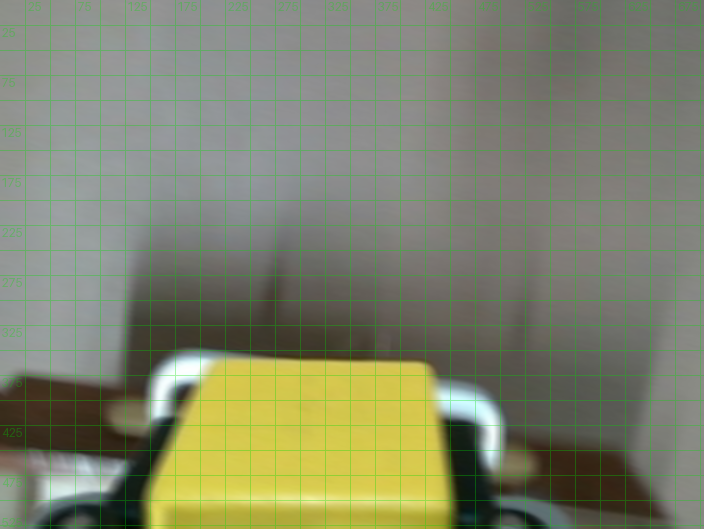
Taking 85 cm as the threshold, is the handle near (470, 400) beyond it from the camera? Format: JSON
{"estimate": false}

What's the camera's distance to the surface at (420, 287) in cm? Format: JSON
{"estimate_cm": 50.4}

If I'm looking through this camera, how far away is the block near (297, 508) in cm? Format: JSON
{"estimate_cm": 12.6}

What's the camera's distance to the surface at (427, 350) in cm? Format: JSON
{"estimate_cm": 51.7}

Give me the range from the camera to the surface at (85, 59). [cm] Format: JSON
{"estimate_cm": 46.7}

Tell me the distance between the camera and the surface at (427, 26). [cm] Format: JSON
{"estimate_cm": 45.7}

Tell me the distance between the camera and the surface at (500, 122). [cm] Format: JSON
{"estimate_cm": 47.3}

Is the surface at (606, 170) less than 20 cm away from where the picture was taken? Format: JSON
{"estimate": false}

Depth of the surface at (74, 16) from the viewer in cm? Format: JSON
{"estimate_cm": 46.0}

